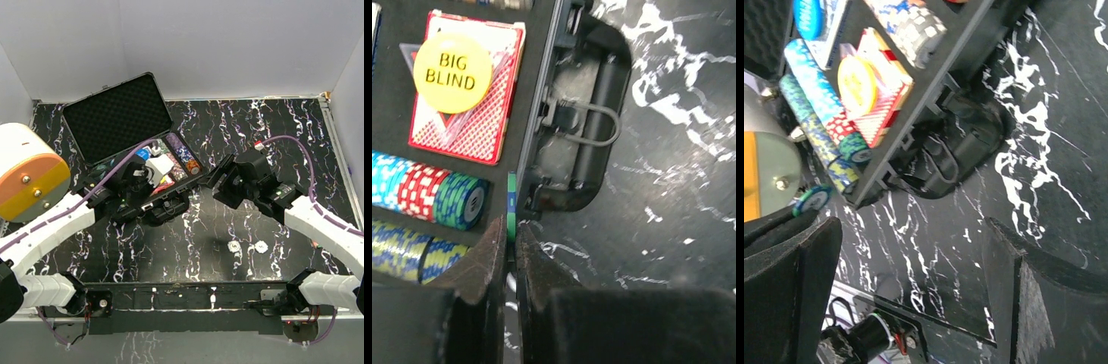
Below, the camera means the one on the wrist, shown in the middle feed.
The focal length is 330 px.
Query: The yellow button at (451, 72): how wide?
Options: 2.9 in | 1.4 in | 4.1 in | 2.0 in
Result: 2.0 in
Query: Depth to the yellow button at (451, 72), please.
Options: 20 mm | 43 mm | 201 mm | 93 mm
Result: 201 mm
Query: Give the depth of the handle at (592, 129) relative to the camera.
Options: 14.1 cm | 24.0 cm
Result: 24.0 cm
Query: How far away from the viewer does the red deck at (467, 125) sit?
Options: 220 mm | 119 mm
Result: 220 mm
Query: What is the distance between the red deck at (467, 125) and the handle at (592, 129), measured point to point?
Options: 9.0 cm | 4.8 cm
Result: 9.0 cm
